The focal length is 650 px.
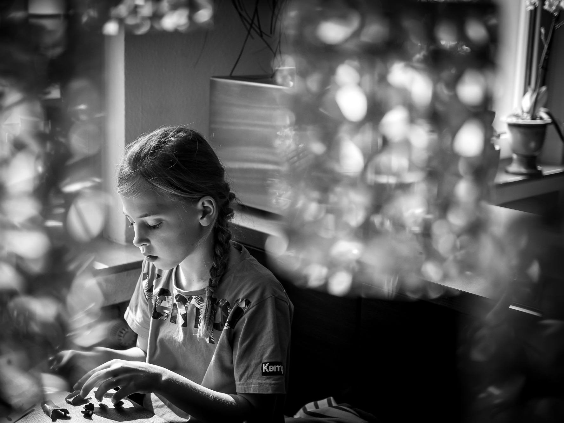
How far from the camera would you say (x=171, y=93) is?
1321 mm

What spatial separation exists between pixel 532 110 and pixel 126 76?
83 centimetres

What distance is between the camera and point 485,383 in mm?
920

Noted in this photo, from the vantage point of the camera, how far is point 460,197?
1040 mm

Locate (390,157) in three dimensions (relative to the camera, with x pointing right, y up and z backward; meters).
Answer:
(0.18, 0.09, -1.06)

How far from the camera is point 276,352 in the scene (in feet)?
2.73

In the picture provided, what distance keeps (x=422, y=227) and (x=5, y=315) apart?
2.50 feet

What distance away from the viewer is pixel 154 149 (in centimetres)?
87

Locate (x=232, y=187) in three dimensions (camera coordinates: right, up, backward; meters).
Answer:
(-0.10, 0.05, -1.33)

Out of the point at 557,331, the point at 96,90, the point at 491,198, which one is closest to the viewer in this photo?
the point at 557,331

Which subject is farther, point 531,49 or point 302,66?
point 531,49

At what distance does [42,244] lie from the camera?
121cm

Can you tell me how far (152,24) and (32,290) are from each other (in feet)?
1.84

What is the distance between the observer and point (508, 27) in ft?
4.64

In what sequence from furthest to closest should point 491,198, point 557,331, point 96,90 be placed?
point 96,90, point 491,198, point 557,331

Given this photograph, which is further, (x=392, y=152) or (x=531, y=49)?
(x=531, y=49)

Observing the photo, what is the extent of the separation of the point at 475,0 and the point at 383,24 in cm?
14

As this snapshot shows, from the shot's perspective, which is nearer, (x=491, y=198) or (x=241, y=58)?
(x=491, y=198)

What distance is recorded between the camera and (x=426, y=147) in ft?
3.32

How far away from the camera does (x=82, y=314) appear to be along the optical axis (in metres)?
1.25

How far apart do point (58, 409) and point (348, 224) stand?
0.57 meters

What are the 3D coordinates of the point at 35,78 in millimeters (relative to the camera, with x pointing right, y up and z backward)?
(-445, 240, -1155)

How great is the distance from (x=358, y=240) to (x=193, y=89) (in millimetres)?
507
